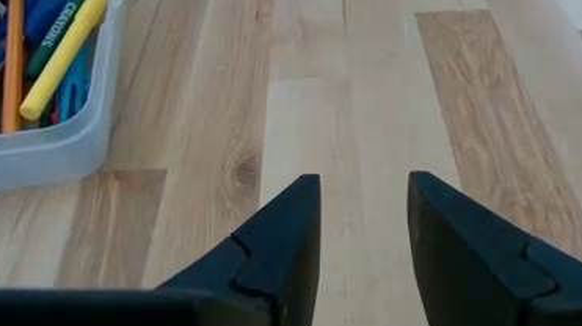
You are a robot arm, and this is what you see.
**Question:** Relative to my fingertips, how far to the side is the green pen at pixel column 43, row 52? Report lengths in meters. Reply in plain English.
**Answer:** Measured sideways from the fingers, the position of the green pen at pixel column 43, row 52 is 0.154 meters to the left.

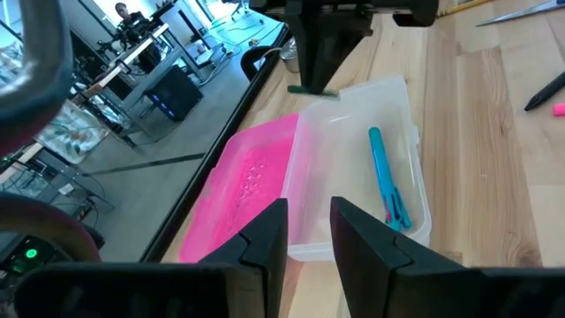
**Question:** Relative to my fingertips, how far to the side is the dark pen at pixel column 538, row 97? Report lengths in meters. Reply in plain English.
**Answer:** Measured sideways from the fingers, the position of the dark pen at pixel column 538, row 97 is 0.215 meters to the right.

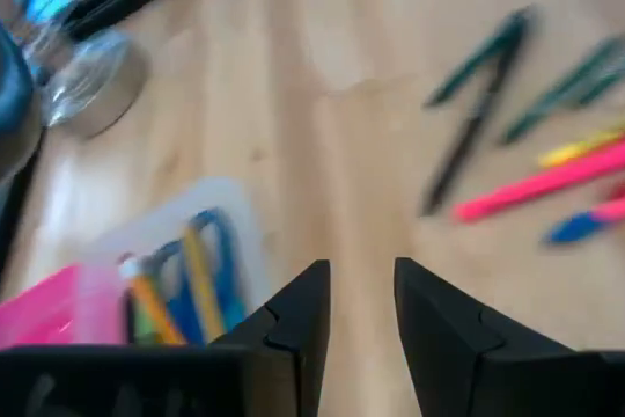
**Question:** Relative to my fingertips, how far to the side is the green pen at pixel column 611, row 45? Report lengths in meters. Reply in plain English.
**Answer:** Measured sideways from the fingers, the position of the green pen at pixel column 611, row 45 is 0.147 meters to the right.

